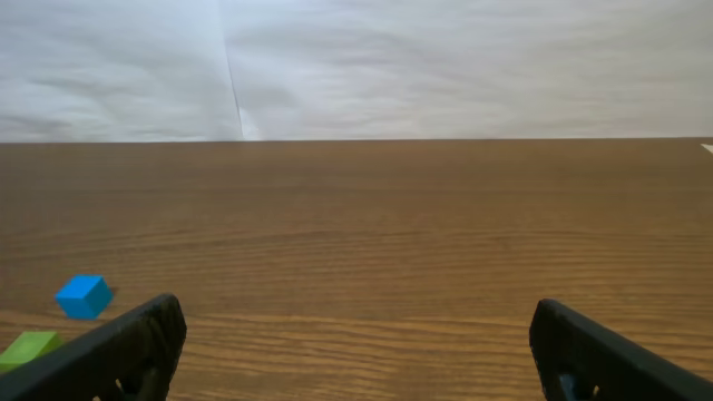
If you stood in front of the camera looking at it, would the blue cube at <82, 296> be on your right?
Yes.
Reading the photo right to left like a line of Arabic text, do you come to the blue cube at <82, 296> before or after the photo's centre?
After.
